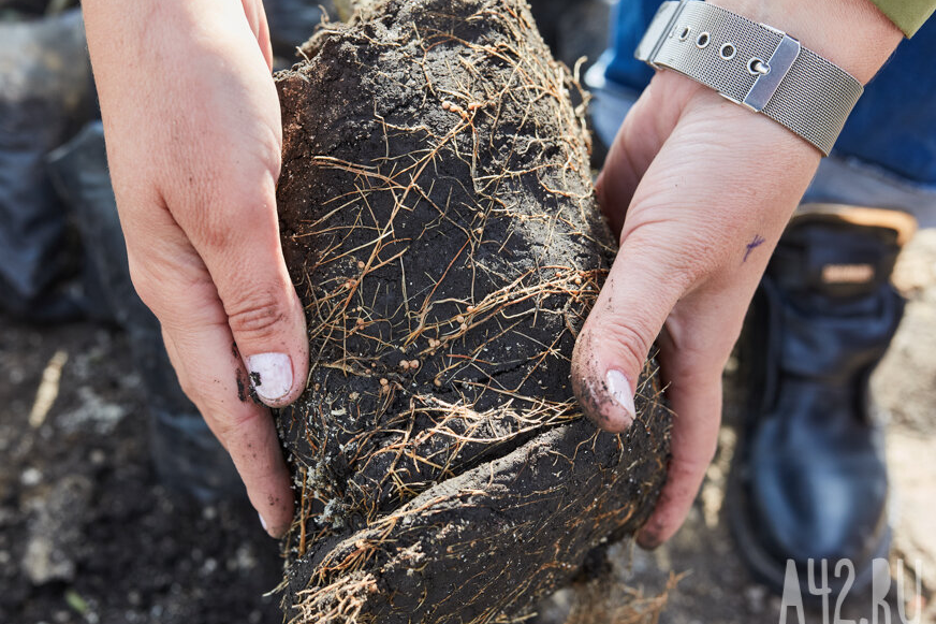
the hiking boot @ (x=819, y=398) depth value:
66.2 cm
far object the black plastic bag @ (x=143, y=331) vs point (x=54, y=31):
point (x=54, y=31)
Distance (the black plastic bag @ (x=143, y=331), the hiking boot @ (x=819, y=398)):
45.9 cm
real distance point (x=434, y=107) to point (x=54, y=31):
41.5 cm
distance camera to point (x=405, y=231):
41.7 cm
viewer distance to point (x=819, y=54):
40.3 cm
